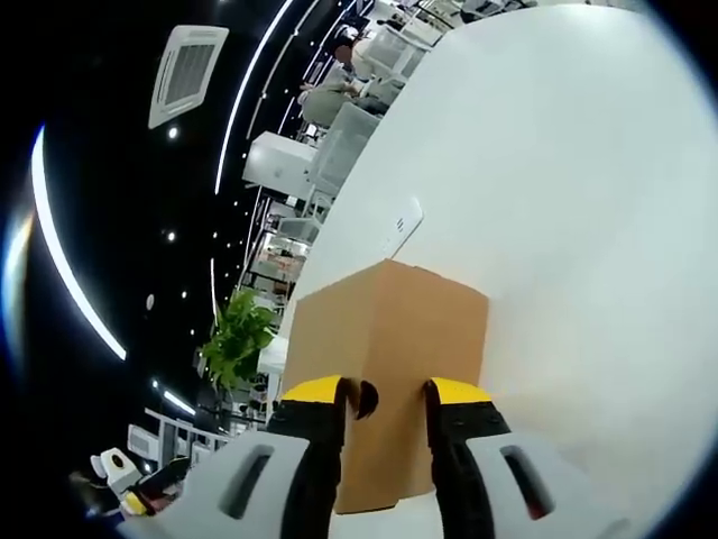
line length pixel (457, 147) to the box at (394, 320): 24.9 centimeters
camera proximity the small white card at (401, 225) vs pixel (523, 328): pixel (523, 328)
the box at (394, 320) depth from viewpoint: 11.5 centimeters
depth to pixel (275, 207): 513.7 centimeters
measured distance pixel (198, 163) to the small white card at (401, 225): 418.8 centimeters
